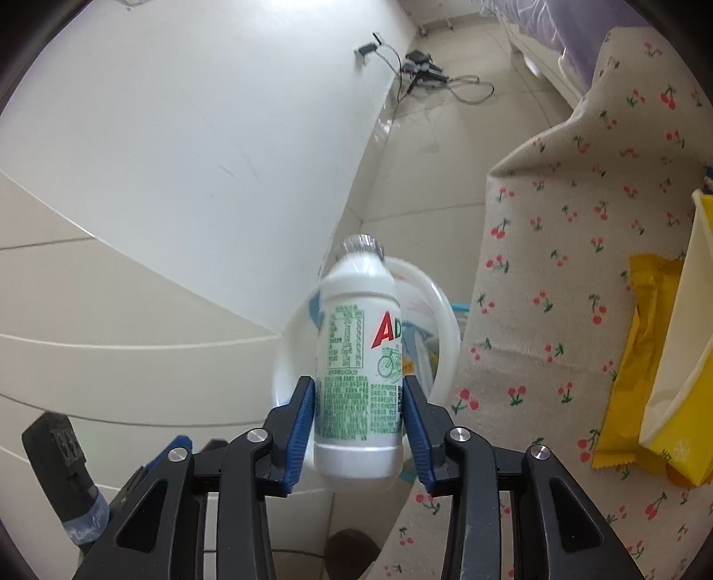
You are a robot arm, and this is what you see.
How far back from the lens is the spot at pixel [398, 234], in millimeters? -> 662 millimeters.
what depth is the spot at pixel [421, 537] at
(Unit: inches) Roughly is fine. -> 5 inches.
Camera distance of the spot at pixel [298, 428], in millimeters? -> 84 millimeters.
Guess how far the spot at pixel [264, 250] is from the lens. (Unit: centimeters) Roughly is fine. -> 51 centimeters.
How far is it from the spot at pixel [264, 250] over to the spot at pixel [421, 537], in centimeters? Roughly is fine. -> 52 centimeters.
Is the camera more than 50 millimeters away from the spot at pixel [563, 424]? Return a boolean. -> True
